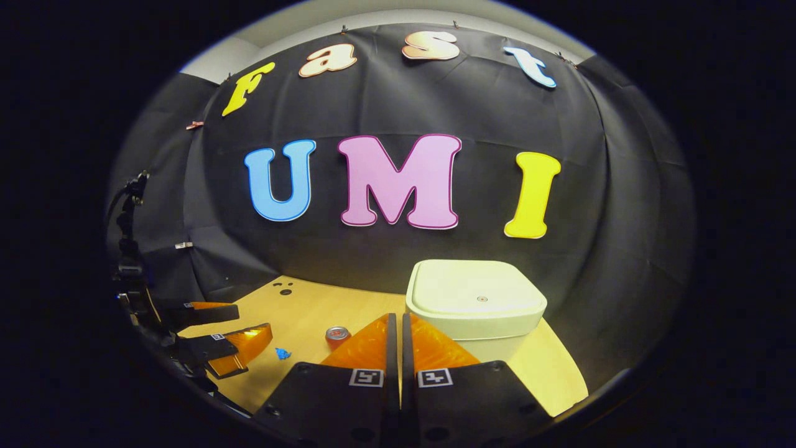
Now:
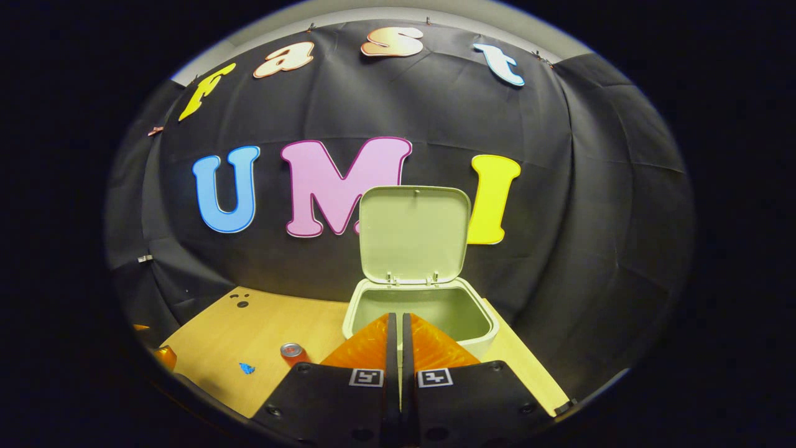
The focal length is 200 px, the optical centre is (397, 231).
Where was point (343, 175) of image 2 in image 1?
[398, 168]
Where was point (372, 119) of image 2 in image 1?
[422, 117]
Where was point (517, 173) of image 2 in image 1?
[558, 170]
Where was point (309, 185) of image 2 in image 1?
[365, 177]
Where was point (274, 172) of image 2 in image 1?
[331, 164]
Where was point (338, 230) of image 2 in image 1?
[392, 220]
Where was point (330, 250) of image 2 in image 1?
[383, 239]
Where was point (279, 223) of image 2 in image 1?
[334, 212]
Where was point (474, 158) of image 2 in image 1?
[518, 155]
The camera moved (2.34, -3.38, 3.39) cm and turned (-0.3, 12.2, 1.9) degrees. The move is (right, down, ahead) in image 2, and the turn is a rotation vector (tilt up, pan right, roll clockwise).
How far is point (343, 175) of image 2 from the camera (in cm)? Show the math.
Same point in image 1: (398, 168)
Lens distortion: too large to triangulate
Depth by eye ≈ 47.0 cm
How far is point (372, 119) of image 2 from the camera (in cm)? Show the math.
Same point in image 1: (422, 117)
Lens distortion: too large to triangulate
Depth by eye ≈ 42.5 cm
